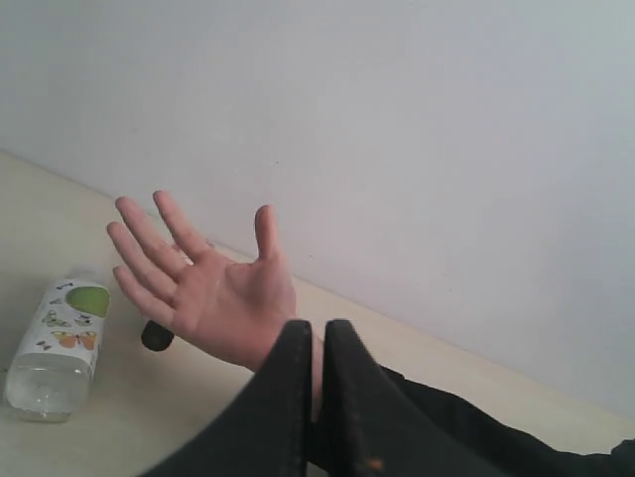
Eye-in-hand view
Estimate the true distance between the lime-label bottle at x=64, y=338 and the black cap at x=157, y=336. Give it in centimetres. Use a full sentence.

The direct distance between the lime-label bottle at x=64, y=338 and the black cap at x=157, y=336 works out to 9.2 centimetres.

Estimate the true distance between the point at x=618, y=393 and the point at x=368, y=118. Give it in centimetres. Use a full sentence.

The direct distance between the point at x=618, y=393 and the point at x=368, y=118 works out to 52.7 centimetres.

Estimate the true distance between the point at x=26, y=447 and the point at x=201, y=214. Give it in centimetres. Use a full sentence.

The direct distance between the point at x=26, y=447 and the point at x=201, y=214 works out to 44.1 centimetres.

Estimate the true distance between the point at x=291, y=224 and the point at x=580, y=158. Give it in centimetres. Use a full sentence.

The direct distance between the point at x=291, y=224 and the point at x=580, y=158 works out to 39.9 centimetres.

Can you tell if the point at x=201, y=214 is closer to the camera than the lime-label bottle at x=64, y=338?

No

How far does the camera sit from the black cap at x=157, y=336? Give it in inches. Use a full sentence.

The distance between the lens and the black cap at x=157, y=336 is 19.2 inches.

